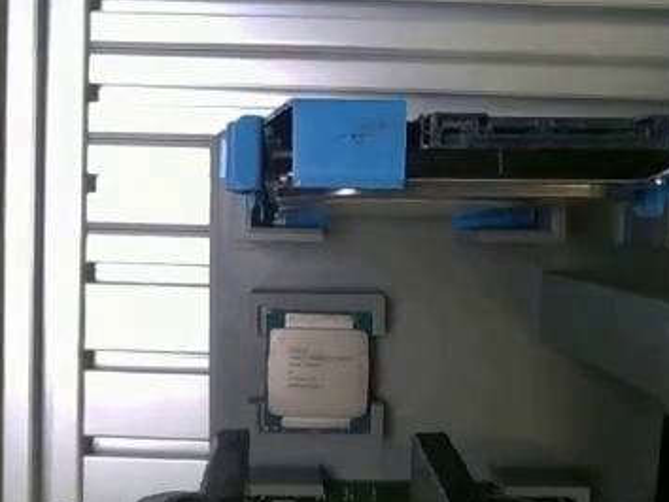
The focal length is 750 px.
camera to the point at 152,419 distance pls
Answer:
332mm
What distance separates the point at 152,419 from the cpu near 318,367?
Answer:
83mm
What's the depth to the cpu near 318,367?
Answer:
314mm
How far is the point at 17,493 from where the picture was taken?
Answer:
327mm
